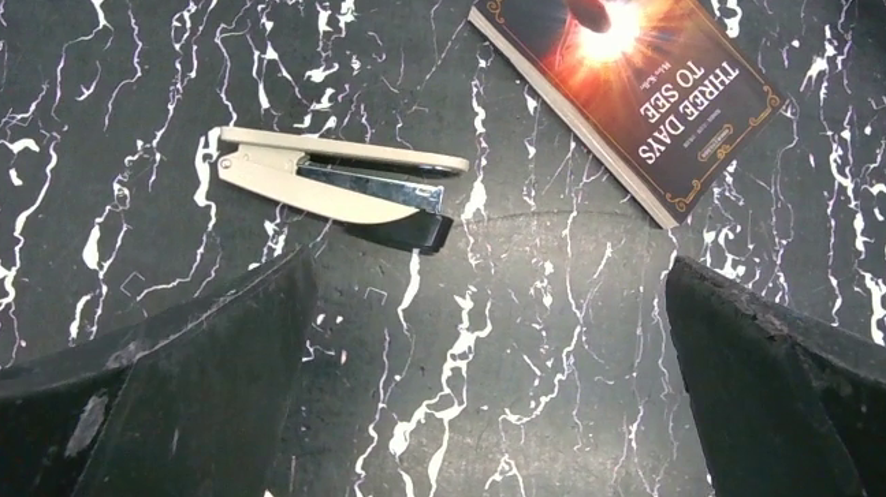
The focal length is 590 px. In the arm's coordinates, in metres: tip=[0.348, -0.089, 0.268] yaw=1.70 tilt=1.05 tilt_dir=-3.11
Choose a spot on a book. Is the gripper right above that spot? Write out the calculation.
Book: at (625, 56)
Going straight down, the gripper lands at: (424, 274)
Error right in the image ≈ 0.140 m
Error up in the image ≈ 0.157 m
Image right, in the arm's axes = (cos(yaw), sin(yaw)) = (cos(1.70), sin(1.70)) = (-0.129, 0.992)
Image up, in the arm's axes = (-sin(yaw), cos(yaw)) = (-0.992, -0.129)
Move = error right × image right + error up × image up = 0.140 × (-0.129, 0.992) + 0.157 × (-0.992, -0.129) = (-0.174, 0.119) m
Target = tip + move = (0.348, -0.089) + (-0.174, 0.119) = (0.174, 0.030) m
Length of the move = √((-0.174)² + 0.119²) = 0.211 m
Lined up (within 0.02 m)? 0.211 ≥ 0.02, so no
